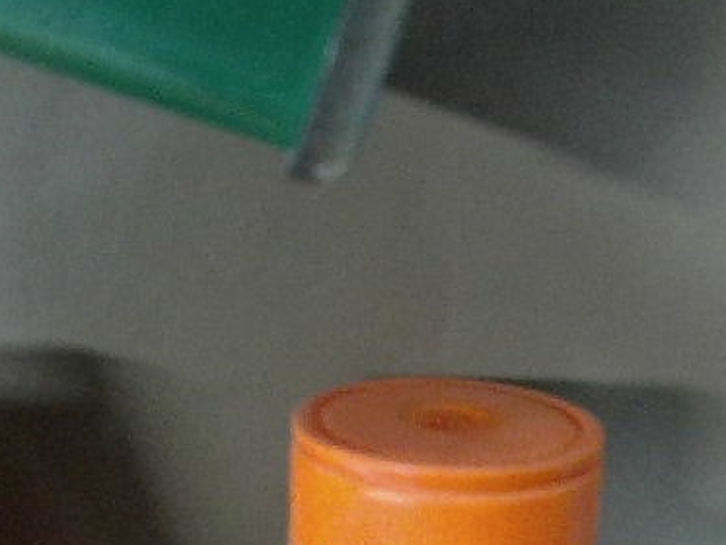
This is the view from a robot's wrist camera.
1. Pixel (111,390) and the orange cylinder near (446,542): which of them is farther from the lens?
Pixel (111,390) sits farther back.
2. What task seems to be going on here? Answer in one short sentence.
It isn't certain, but the cylinder may be about to be picked up.
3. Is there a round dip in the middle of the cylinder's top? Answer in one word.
Yes
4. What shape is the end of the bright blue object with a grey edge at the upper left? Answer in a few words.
It's green, not blue; straight edge.
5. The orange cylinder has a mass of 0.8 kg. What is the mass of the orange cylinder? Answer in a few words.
0.8 kg
